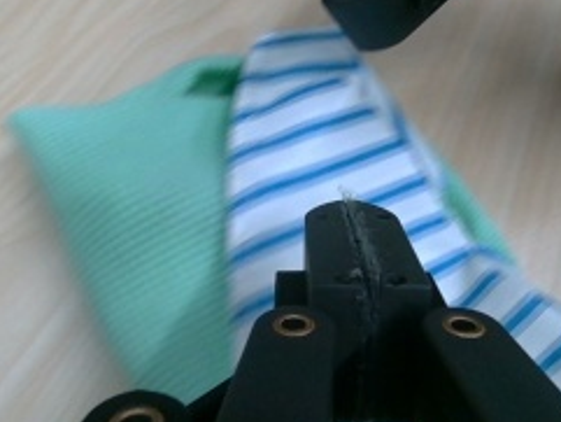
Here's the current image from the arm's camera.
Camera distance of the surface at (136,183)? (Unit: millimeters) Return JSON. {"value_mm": 157}
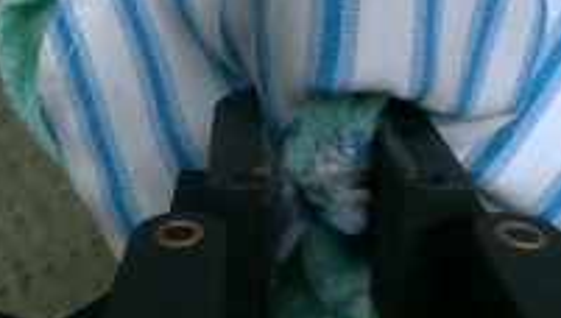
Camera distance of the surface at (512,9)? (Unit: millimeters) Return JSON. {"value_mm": 88}
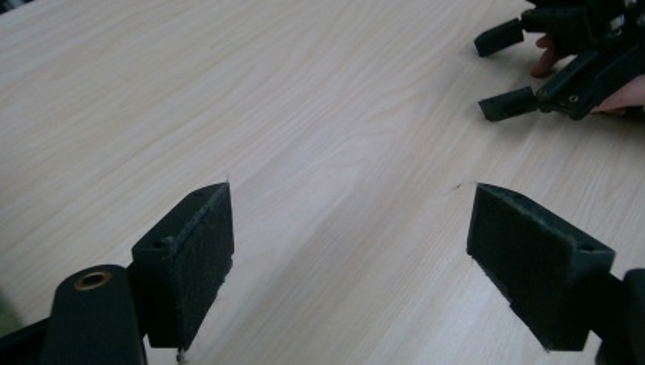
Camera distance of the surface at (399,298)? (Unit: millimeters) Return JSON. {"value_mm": 214}
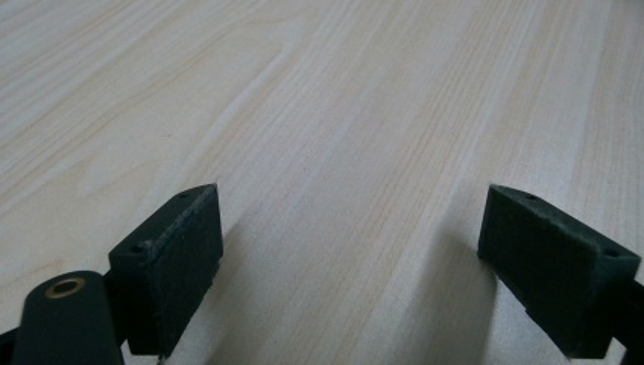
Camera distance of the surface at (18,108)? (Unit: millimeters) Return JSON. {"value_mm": 128}
